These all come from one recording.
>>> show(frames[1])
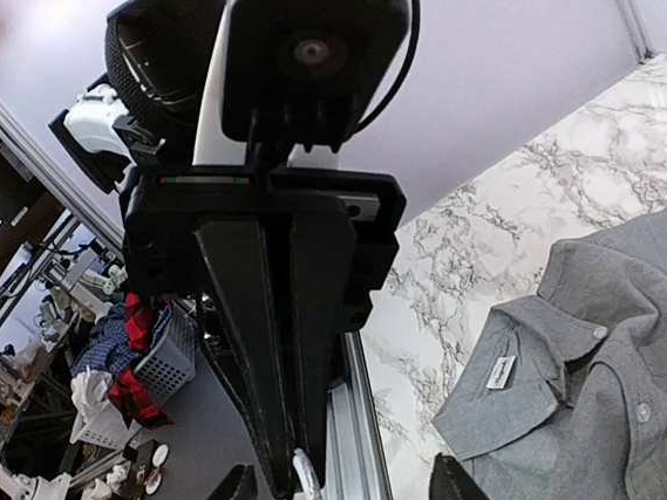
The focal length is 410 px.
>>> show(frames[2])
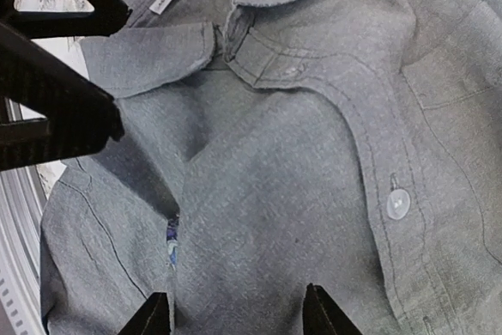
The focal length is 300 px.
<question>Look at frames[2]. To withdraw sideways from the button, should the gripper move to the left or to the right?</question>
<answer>left</answer>
